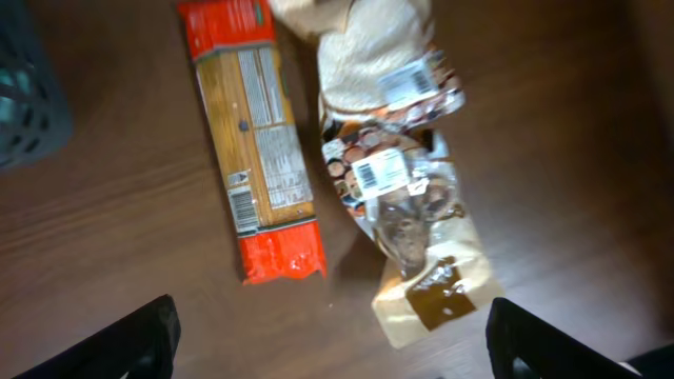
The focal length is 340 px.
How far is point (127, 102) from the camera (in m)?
0.36
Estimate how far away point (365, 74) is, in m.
0.34
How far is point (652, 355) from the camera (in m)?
0.41
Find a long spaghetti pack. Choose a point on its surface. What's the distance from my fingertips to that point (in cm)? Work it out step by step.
Where the fingertips would meet: pixel (333, 313), depth ≈ 9.5 cm
Long spaghetti pack: pixel (228, 24), depth ≈ 33.0 cm
Ahead = object depth - fingertip depth = 33.0 - 9.5 = 23.5 cm
Right of the fingertips ≈ -10.3 cm
Down from the fingertips ≈ -19.4 cm
Total distance = √(ahead² + right² + down²) = √(23.5² + (-10.3)² + (-19.4)²) = 32.2 cm
